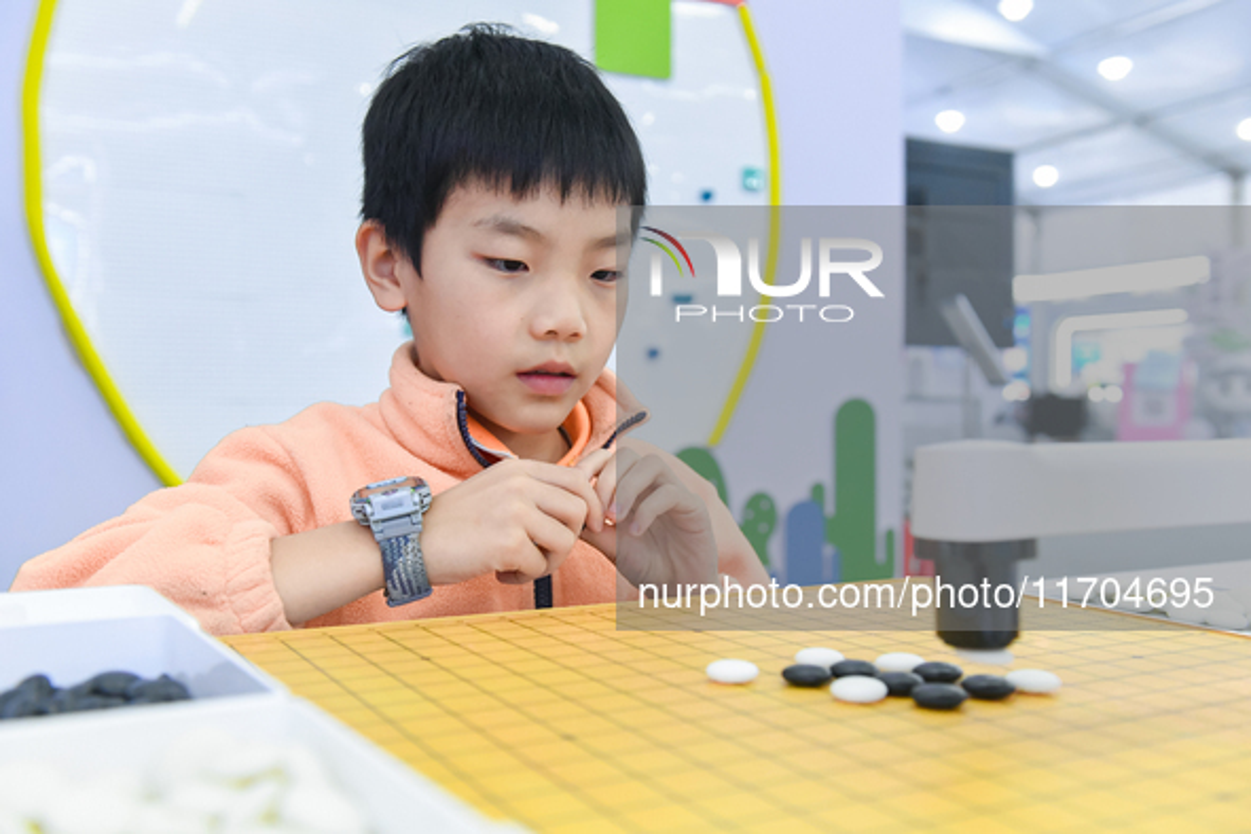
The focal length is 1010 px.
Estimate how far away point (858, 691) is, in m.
0.448
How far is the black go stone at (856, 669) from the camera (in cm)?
47.9
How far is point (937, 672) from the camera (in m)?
0.470
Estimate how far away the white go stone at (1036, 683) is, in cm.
46.1
